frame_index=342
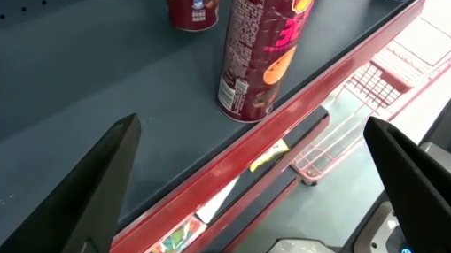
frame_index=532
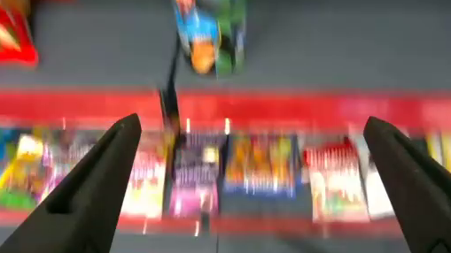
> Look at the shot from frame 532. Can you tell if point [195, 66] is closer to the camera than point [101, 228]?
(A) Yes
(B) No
B
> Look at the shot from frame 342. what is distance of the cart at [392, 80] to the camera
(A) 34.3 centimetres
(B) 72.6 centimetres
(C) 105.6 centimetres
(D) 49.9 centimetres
B
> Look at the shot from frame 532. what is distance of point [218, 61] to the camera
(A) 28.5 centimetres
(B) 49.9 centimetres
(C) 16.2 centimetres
A
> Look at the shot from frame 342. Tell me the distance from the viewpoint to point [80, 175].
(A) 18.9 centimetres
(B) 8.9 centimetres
B
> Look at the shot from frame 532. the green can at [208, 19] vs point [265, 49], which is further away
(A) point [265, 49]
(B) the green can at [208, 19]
A
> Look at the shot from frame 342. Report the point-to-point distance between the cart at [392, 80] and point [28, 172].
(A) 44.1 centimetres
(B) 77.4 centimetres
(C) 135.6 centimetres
B
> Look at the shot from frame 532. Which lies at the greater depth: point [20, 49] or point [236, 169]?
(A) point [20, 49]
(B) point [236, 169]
B
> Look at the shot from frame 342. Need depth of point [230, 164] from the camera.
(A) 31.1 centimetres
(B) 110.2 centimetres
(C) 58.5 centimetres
A
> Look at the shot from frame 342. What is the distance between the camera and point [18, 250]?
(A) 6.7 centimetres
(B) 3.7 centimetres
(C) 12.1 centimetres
A
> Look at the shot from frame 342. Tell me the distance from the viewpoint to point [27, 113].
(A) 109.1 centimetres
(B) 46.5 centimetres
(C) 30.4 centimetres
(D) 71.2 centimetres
C
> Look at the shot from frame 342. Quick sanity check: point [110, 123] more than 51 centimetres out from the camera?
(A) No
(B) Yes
A
